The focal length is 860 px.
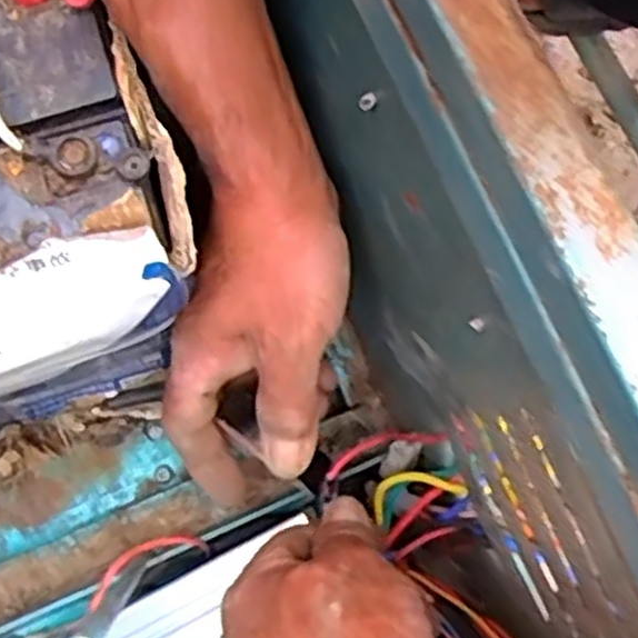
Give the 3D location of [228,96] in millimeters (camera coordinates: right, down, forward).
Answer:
(-33, -81, 304)

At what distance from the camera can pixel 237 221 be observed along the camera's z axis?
32.5 centimetres

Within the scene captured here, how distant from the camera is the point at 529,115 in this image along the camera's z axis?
0.190 meters

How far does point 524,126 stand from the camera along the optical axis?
190 millimetres

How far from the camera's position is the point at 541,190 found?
7.40 inches

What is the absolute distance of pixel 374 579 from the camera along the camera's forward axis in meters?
0.308

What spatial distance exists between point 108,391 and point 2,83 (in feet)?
0.613

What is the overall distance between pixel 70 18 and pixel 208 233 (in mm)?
103

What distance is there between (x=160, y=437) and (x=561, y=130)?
34.4 cm

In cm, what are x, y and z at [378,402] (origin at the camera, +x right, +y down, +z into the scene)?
(3.1, 4.4, 48.1)

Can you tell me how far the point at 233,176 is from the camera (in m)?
0.319

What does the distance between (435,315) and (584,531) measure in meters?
0.092

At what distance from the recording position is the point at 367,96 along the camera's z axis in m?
0.307

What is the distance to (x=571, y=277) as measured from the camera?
18.7 centimetres

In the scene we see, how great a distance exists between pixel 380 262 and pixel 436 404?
0.229 feet

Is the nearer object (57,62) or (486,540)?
(57,62)

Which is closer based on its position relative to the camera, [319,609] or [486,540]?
[319,609]

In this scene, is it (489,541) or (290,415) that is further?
(489,541)

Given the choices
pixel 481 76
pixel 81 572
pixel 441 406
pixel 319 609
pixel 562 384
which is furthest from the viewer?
pixel 81 572

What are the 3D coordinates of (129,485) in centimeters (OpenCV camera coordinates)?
(-10.5, 9.0, 48.2)

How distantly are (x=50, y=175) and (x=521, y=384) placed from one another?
186 mm

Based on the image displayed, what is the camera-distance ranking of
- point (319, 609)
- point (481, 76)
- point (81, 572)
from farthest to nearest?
point (81, 572) → point (319, 609) → point (481, 76)

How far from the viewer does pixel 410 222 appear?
328mm
